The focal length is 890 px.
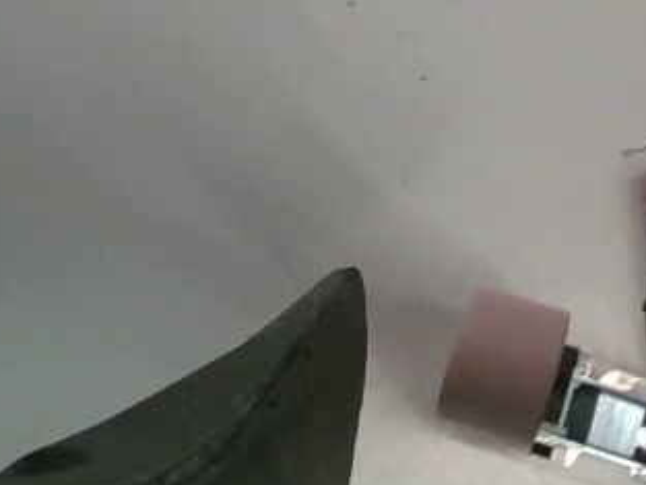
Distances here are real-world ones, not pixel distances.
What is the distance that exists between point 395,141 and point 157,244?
0.054 meters

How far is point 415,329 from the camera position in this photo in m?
0.197

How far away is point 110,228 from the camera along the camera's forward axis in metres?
0.179

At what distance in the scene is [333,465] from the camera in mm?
118

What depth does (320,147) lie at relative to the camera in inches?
7.57

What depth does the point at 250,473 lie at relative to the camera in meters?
0.084

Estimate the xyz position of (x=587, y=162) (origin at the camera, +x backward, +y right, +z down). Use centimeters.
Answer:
(-21.2, 6.5, -2.0)

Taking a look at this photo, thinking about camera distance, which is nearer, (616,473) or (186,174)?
(186,174)

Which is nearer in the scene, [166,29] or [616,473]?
[166,29]

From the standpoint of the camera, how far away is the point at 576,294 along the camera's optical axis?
0.688 feet

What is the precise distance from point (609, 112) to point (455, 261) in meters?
0.058

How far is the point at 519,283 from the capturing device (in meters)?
0.205

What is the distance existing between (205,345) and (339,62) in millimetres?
65

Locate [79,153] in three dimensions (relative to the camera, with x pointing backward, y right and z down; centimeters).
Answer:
(-17.8, -4.4, -1.7)

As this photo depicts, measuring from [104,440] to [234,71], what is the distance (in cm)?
11.4

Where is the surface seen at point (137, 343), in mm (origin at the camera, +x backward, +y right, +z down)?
(-180, -34, 19)

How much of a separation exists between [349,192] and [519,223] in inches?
1.65

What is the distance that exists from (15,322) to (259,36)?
0.234ft

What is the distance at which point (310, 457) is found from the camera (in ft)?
0.346

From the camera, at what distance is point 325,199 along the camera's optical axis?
19.2 centimetres
